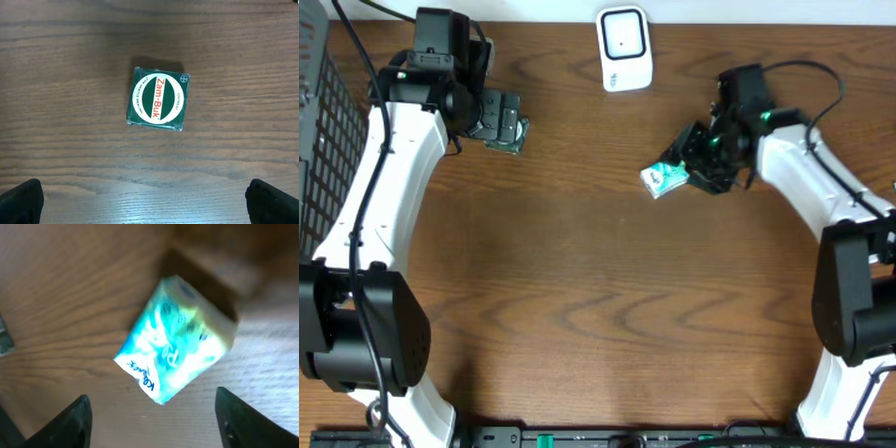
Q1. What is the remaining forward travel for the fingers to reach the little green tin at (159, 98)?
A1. 14.6 cm

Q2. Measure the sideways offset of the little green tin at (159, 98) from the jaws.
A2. right by 1.8 cm

